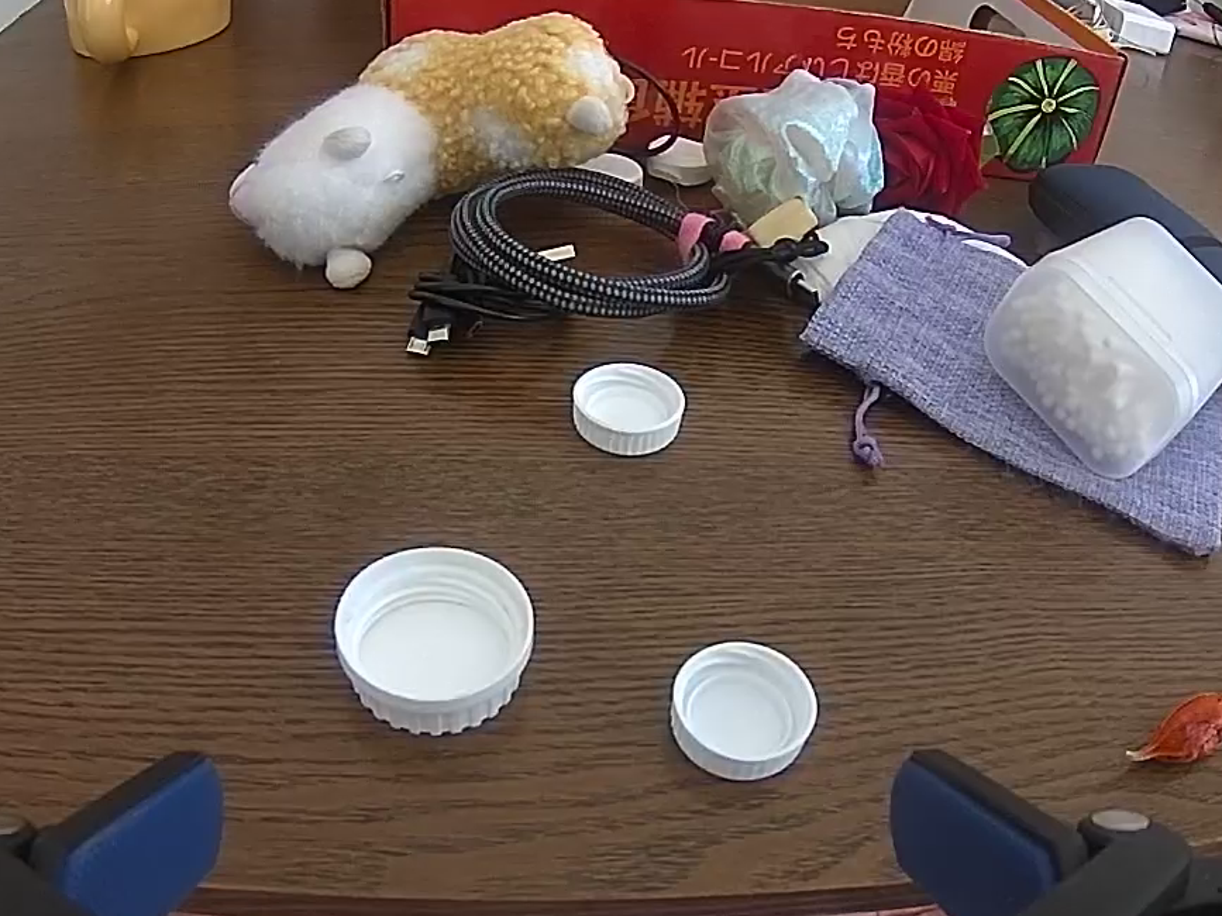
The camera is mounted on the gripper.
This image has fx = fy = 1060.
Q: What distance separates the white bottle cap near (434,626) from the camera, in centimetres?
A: 22.1 centimetres.
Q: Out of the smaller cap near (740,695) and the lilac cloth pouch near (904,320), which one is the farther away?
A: The lilac cloth pouch.
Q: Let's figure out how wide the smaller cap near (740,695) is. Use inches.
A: 1.2 inches.
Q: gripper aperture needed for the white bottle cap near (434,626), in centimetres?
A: 4.1 centimetres.
